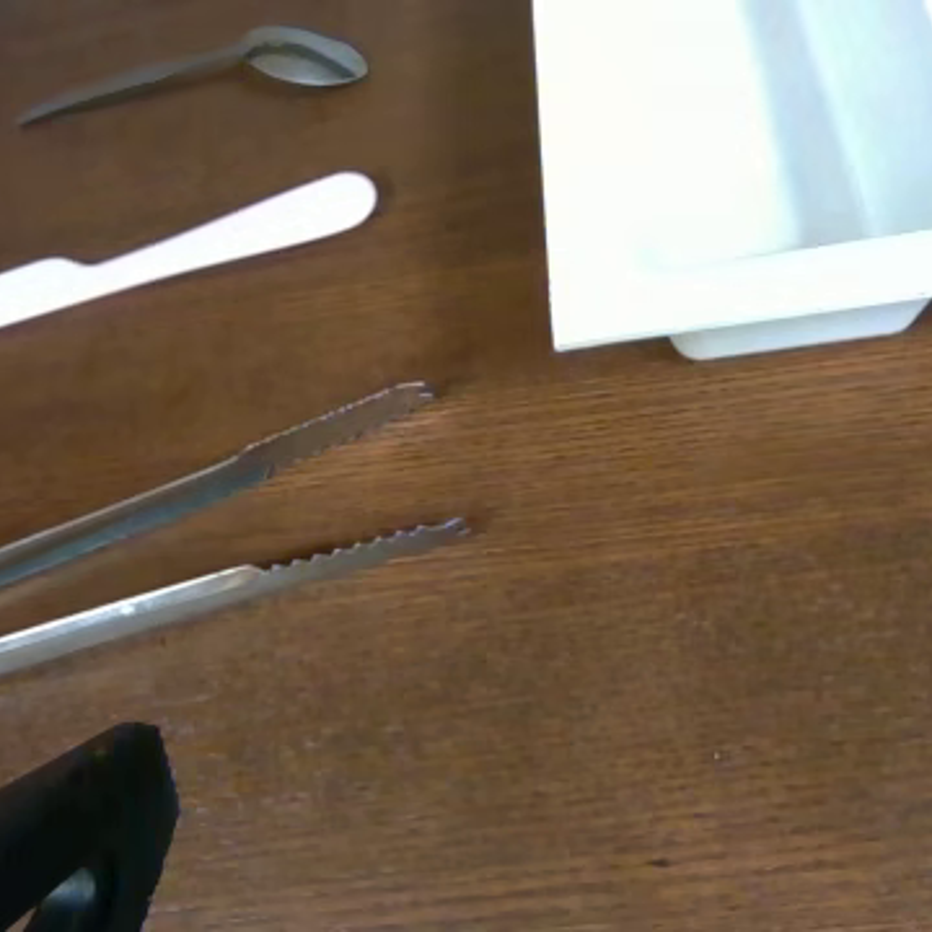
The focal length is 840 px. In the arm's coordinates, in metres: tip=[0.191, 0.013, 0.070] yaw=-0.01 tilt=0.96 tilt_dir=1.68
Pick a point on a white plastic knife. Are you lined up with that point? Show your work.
White plastic knife: at (314, 210)
Going straight down, the gripper lands at: (634, 829)
Error right in the image ≈ -0.093 m
Error up in the image ≈ 0.174 m
Image right, in the arm's axes = (cos(yaw), sin(yaw)) = (cos(-0.01), sin(-0.01)) = (1.000, -0.010)
Image up, in the arm's axes = (-sin(yaw), cos(yaw)) = (0.010, 1.000)
Move = error right × image right + error up × image up = -0.093 × (1.000, -0.010) + 0.174 × (0.010, 1.000) = (-0.091, 0.175) m
Target = tip + move = (0.191, 0.013) + (-0.091, 0.175) = (0.100, 0.188) m
Length of the move = √((-0.091)² + 0.175²) = 0.197 m
Lined up (within 0.02 m)? 0.197 ≥ 0.02, so no
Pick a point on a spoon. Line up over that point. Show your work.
Spoon: at (306, 60)
Going straight down, the gripper lands at: (634, 829)
Error right in the image ≈ -0.106 m
Error up in the image ≈ 0.244 m
Image right, in the arm's axes = (cos(yaw), sin(yaw)) = (cos(-0.01), sin(-0.01)) = (1.000, -0.010)
Image up, in the arm's axes = (-sin(yaw), cos(yaw)) = (0.010, 1.000)
Move = error right × image right + error up × image up = -0.106 × (1.000, -0.010) + 0.244 × (0.010, 1.000) = (-0.104, 0.245) m
Target = tip + move = (0.191, 0.013) + (-0.104, 0.245) = (0.087, 0.258) m
Length of the move = √((-0.104)² + 0.245²) = 0.266 m
Lined up before moving (within 0.02 m)? 0.266 ≥ 0.02, so no
